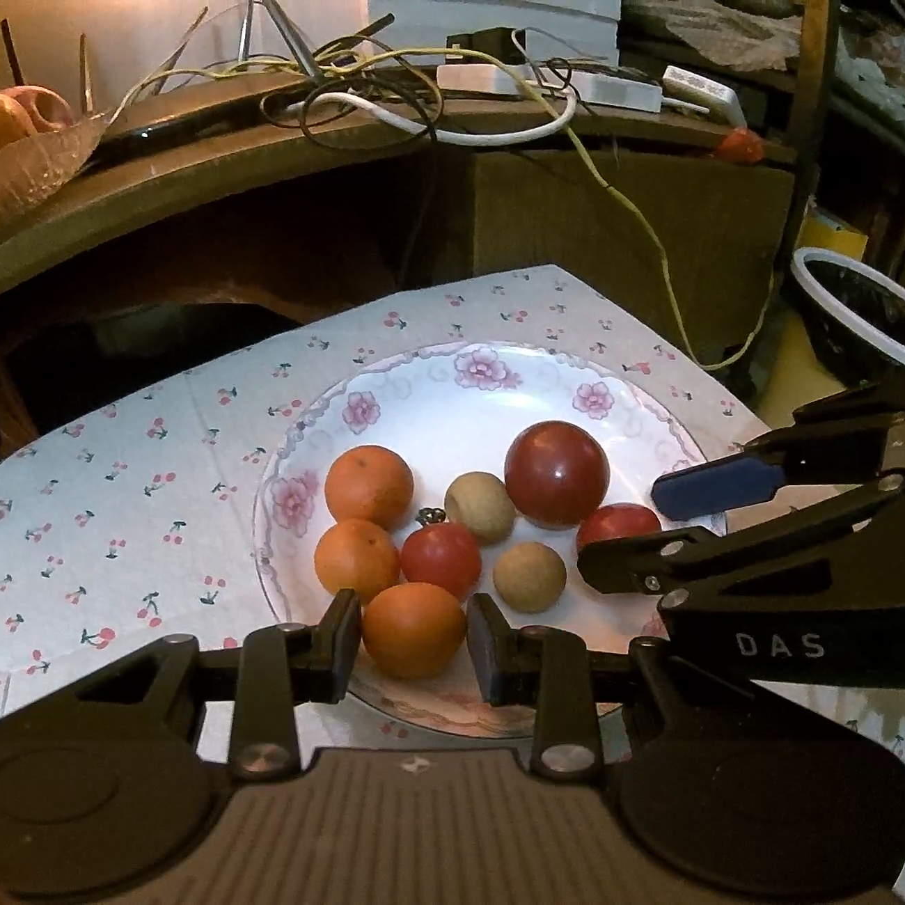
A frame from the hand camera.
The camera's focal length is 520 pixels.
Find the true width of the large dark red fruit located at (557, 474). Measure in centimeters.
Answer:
4 cm.
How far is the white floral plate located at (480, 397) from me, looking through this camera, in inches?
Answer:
10 in.
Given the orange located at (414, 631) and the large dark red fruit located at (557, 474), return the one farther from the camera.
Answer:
The large dark red fruit.
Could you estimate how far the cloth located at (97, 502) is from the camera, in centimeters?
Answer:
24 cm.
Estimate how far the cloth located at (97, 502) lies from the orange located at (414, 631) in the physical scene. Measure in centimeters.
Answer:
19 cm.
